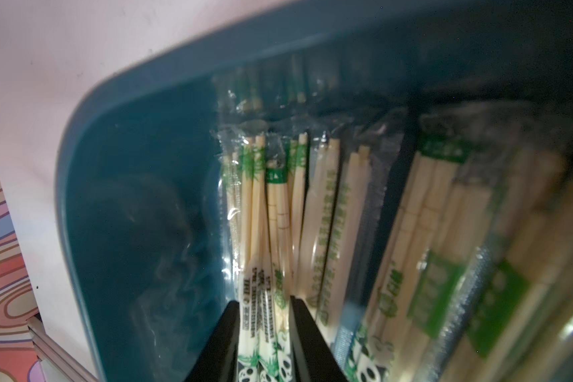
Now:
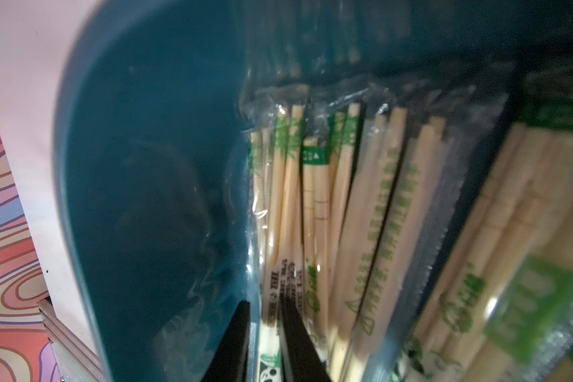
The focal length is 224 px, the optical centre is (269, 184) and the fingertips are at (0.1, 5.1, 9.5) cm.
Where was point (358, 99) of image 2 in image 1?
[305, 130]
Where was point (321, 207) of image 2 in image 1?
[282, 218]
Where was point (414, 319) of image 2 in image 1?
[362, 310]
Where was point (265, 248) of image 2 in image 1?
[238, 257]
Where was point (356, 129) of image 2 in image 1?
[305, 154]
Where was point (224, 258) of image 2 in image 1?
[205, 265]
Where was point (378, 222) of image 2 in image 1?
[325, 230]
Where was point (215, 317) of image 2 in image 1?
[196, 319]
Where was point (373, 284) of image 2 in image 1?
[325, 282]
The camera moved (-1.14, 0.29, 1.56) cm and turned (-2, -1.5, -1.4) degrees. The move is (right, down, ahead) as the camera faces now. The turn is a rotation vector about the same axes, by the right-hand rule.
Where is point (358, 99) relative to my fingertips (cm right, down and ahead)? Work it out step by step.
In image 1: (305, 130)
Lens distortion: small
Corrected for the turn = (305, 130) rotated by (2, 1.5, 1.4) degrees = (313, 122)
Shift in x = 313 - 358 = -45 px
Pixels from centre = 313 - 269 = 44 px
Depth = (focal length * move right - pixels from centre * move ahead) / shift = (224 * (-1.14) - 44 * 1.56) / (-45) = (-255.36 - 68.64) / (-45) = -324 / (-45) = 7.2 cm
Right of the camera = (x - centre x) * depth / focal length = (358 - 269) * 7.2 / 224 = 2.9 cm
Down from the camera = (y - centre y) * depth / focal length = (99 - 184) * 7.2 / 224 = -2.7 cm
From the fingertips = (right, down, depth) - fingertips = (2.9, -2.7, 7.2) - (0.1, 5.1, 9.5) = (2.8, -7.8, -2.3) cm
Between the fingers? no
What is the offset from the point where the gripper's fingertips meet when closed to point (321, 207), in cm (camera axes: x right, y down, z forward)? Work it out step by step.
In image 1: (282, 218)
Lens distortion: small
Corrected for the turn = (282, 218) rotated by (2, 1.5, 1.4) degrees = (287, 210)
Shift in x = 287 - 321 = -34 px
Pixels from centre = 287 - 269 = 18 px
Depth = (focal length * move right - pixels from centre * move ahead) / shift = (224 * (-1.14) - 18 * 1.56) / (-34) = (-255.36 - 28.08) / (-34) = -283.44 / (-34) = 8.3 cm
Right of the camera = (x - centre x) * depth / focal length = (321 - 269) * 8.3 / 224 = 1.9 cm
Down from the camera = (y - centre y) * depth / focal length = (207 - 184) * 8.3 / 224 = 0.9 cm
From the fingertips = (right, down, depth) - fingertips = (1.9, 0.9, 8.3) - (0.1, 5.1, 9.5) = (1.8, -4.2, -1.2) cm
Between the fingers? no
